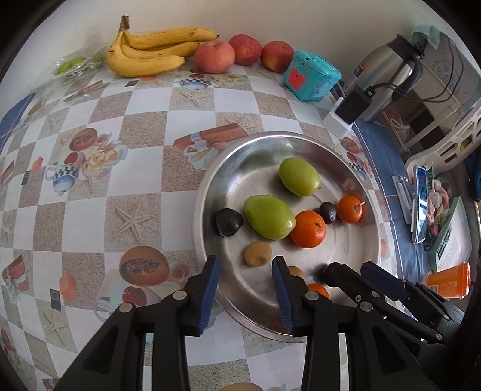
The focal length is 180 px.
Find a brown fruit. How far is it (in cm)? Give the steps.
Location: (258, 254)
Edges: (243, 257), (272, 250)
Size in the image = sqrt((272 - 243)^2 + (257 - 250)^2) = 30 px
Physical size ≈ 2.8 cm
Depth = focal length * physical size / size in the image = 180 * 2.8 / 30 = 16.8 cm
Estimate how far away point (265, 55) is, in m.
0.282
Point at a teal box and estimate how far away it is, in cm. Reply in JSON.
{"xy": [311, 80], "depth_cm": 24.7}
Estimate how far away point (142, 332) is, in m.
0.061
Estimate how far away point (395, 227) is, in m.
0.262
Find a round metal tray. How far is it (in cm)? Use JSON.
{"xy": [258, 168], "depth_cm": 21.4}
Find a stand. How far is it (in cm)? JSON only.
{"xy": [401, 196], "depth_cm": 29.1}
